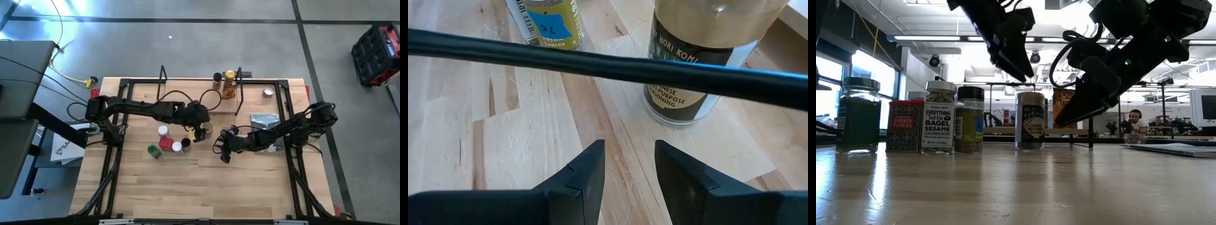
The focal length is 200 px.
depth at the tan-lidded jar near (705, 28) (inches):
3
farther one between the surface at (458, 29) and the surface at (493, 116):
surface at (458, 29)
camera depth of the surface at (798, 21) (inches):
7
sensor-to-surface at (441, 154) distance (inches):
6
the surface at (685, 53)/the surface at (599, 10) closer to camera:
surface at (685, 53)
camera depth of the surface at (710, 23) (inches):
3
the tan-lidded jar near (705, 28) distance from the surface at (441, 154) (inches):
8
